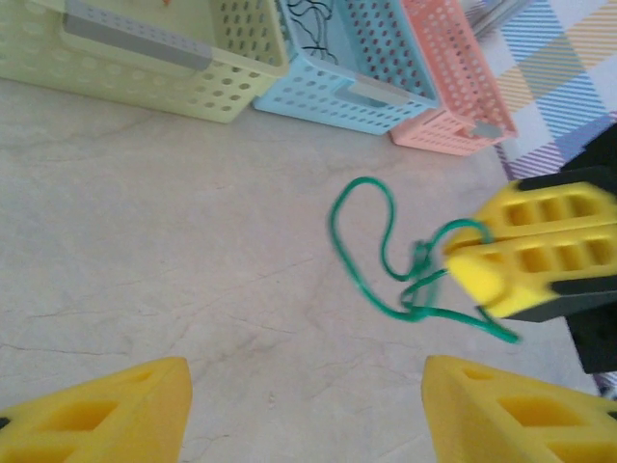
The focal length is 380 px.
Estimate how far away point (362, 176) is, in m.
0.43
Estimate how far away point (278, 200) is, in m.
0.34
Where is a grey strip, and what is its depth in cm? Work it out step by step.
Position in the image: (87, 21)
Edge pixels: (132, 51), (141, 22)
Size in the image = sqrt((141 - 132)^2 + (51 - 22)^2) = 30 px
True size ≈ 1.6 cm
Depth = focal length * true size / size in the image = 380 * 1.6 / 30 = 20.3 cm
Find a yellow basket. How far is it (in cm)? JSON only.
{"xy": [196, 58], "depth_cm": 23.5}
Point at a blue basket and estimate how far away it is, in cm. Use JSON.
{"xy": [359, 74], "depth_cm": 33.3}
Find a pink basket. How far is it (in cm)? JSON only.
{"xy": [474, 94], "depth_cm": 60.0}
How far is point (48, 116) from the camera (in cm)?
24.7
